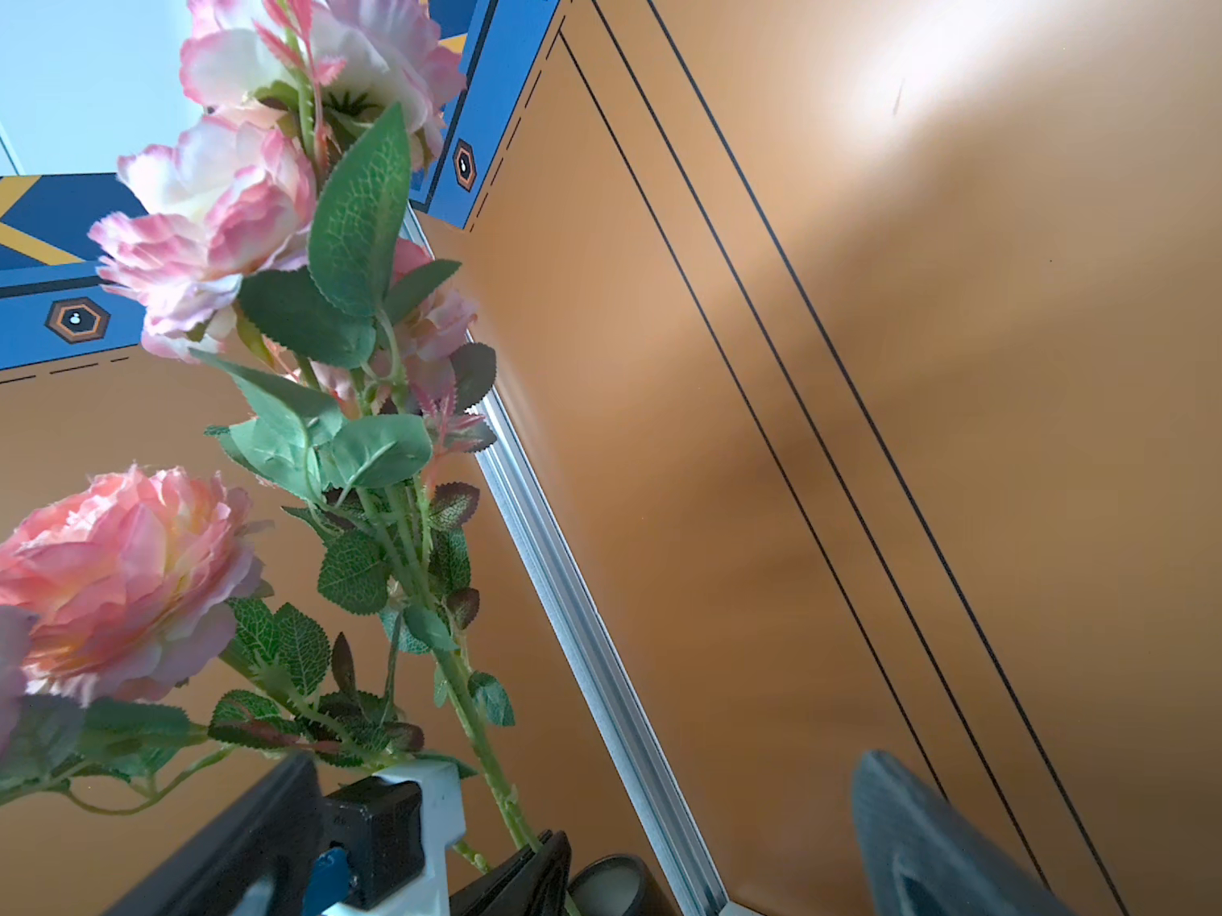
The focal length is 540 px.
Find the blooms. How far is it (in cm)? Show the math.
Location: (122, 577)
Edges: (83, 492), (185, 680)
Size in the image = sqrt((185 - 83)^2 + (680 - 492)^2) = 214 px
Physical size: about 6.2 cm
Depth = focal length * physical size / size in the image = 540 * 6.2 / 214 = 15.6 cm
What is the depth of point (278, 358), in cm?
18.0
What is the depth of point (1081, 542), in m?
0.268
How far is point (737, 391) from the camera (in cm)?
39.6
